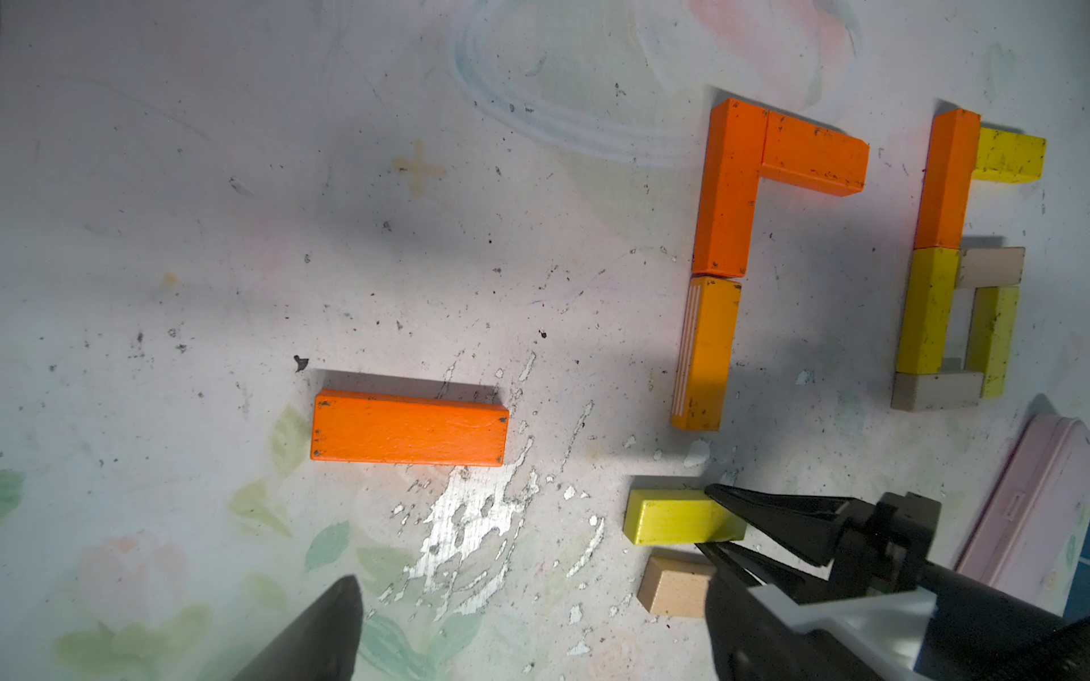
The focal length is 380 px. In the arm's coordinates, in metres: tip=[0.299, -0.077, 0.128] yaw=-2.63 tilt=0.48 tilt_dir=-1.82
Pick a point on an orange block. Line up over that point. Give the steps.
Orange block: pixel (369, 429)
Where the gripper would land: (464, 447)
Offset right in the image ≈ -0.043 m
Offset up in the image ≈ 0.013 m
Image right, in the arm's axes = (cos(yaw), sin(yaw)) = (cos(-2.63), sin(-2.63)) = (-0.872, -0.490)
Image up, in the arm's axes = (-sin(yaw), cos(yaw)) = (0.490, -0.872)
Move = offset right × image right + offset up × image up = -0.043 × (-0.872, -0.490) + 0.013 × (0.490, -0.872) = (0.044, 0.010) m
Target = tip + move = (0.299, -0.077) + (0.044, 0.010) = (0.343, -0.067) m
Distance to move = √(0.044² + 0.010²) = 0.045 m
Already lined up (within 0.02 m)? 0.045 ≥ 0.02, so no
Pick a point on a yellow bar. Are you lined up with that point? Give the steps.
Yellow bar: pixel (933, 273)
Where the gripper would land: (464, 447)
Offset right in the image ≈ 0.346 m
Offset up in the image ≈ 0.090 m
Image right, in the arm's axes = (cos(yaw), sin(yaw)) = (cos(-2.63), sin(-2.63)) = (-0.872, -0.490)
Image up, in the arm's axes = (-sin(yaw), cos(yaw)) = (0.490, -0.872)
Move = offset right × image right + offset up × image up = 0.346 × (-0.872, -0.490) + 0.090 × (0.490, -0.872) = (-0.258, -0.248) m
Target = tip + move = (0.299, -0.077) + (-0.258, -0.248) = (0.041, -0.325) m
Distance to move = √((-0.258)² + (-0.248)²) = 0.358 m
Lined up (within 0.02 m)? 0.358 ≥ 0.02, so no
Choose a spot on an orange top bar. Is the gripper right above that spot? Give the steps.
Orange top bar: pixel (815, 159)
Where the gripper would land: (464, 447)
Offset right in the image ≈ 0.217 m
Offset up in the image ≈ 0.149 m
Image right, in the arm's axes = (cos(yaw), sin(yaw)) = (cos(-2.63), sin(-2.63)) = (-0.872, -0.490)
Image up, in the arm's axes = (-sin(yaw), cos(yaw)) = (0.490, -0.872)
Move = offset right × image right + offset up × image up = 0.217 × (-0.872, -0.490) + 0.149 × (0.490, -0.872) = (-0.116, -0.236) m
Target = tip + move = (0.299, -0.077) + (-0.116, -0.236) = (0.183, -0.313) m
Distance to move = √((-0.116)² + (-0.236)²) = 0.263 m
Lined up (within 0.02 m)? 0.263 ≥ 0.02, so no
